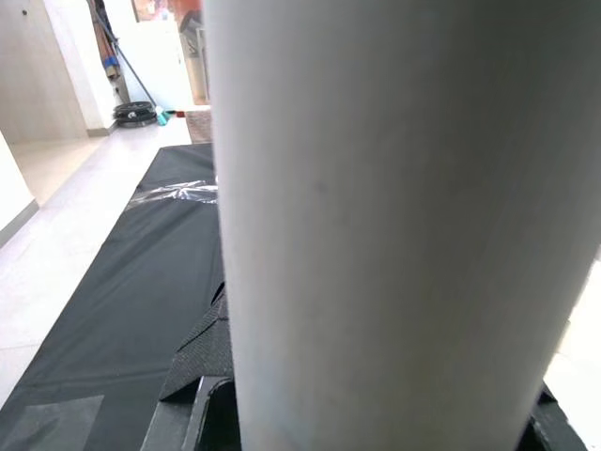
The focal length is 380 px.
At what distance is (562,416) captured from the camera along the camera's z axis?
0.213 ft

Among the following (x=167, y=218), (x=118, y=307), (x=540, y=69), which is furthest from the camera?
(x=167, y=218)

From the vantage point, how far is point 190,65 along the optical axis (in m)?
0.97

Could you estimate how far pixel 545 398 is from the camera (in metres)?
0.07

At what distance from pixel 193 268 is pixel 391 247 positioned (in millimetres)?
363

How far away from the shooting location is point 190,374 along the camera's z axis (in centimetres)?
6.9

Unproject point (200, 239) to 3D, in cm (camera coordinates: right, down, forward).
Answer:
(-11.6, 2.0, 43.4)

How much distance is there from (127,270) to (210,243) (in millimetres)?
89

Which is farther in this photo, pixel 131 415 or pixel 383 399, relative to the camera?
pixel 131 415

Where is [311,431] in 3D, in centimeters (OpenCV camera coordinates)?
(0.1, 3.4, 6.2)

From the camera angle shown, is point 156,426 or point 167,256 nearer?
point 156,426

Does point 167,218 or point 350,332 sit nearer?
point 350,332

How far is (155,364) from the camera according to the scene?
28.9 cm

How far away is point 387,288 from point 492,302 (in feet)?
0.05

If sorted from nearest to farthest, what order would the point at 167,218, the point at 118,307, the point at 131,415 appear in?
the point at 131,415, the point at 118,307, the point at 167,218

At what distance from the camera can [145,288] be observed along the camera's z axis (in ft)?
1.20

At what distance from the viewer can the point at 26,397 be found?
0.27 m

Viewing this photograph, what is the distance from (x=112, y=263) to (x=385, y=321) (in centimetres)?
41.1

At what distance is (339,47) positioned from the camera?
46 millimetres

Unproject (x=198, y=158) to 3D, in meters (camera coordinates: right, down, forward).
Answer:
(-0.177, -0.107, 0.648)

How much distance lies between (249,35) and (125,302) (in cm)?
35.5

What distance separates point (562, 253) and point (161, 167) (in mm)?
637

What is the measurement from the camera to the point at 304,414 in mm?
61
